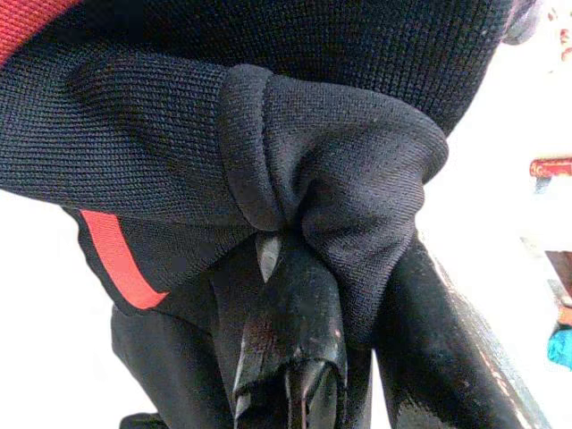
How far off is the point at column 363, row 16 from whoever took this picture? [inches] The depth is 2.6 in.
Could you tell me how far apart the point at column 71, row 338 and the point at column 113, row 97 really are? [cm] 89.0 cm or so.
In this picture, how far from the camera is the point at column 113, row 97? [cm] About 7.3 cm.
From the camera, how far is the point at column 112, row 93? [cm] The camera is 7.3 cm from the point at column 112, row 93.
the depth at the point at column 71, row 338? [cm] 79.1 cm from the camera.
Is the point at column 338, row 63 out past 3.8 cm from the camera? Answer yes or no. Yes.
